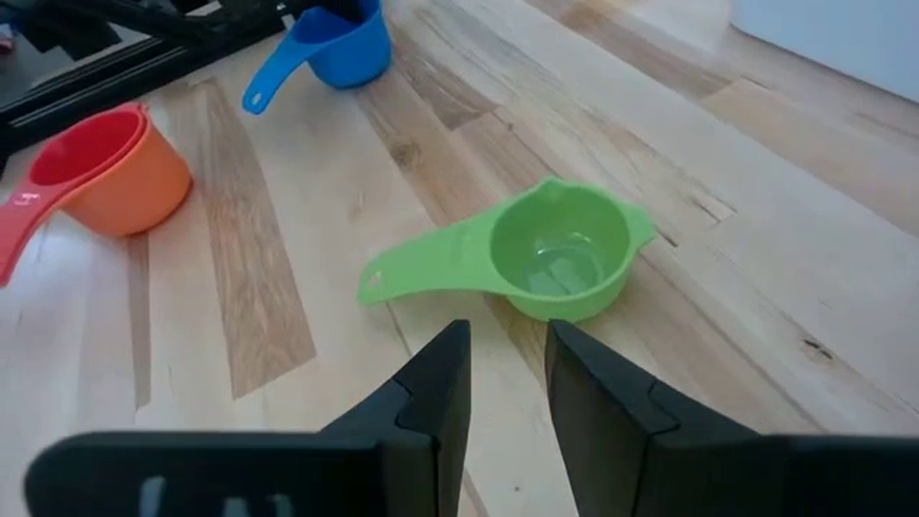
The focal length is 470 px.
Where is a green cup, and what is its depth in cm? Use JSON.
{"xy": [543, 250], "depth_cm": 23.4}
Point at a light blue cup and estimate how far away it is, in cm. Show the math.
Location: (346, 48)
Endpoints: (260, 67), (386, 32)
Size in pixels = √((386 − 260)² + (67 − 32)²) = 131 px
True size ≈ 10.2 cm
Distance = focal length × true size / size in pixels = 470 × 10.2 / 131 = 36.6 cm
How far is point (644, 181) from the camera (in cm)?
25.7
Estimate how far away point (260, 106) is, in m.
0.346
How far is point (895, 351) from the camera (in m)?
0.177
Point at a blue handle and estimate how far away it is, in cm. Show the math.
Location: (292, 52)
Endpoints: (243, 107), (303, 43)
Size in pixels = √((303 − 243)² + (107 − 43)²) = 88 px
True size ≈ 6.7 cm
Distance = focal length × true size / size in pixels = 470 × 6.7 / 88 = 35.8 cm
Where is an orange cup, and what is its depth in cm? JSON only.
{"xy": [109, 174], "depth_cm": 29.0}
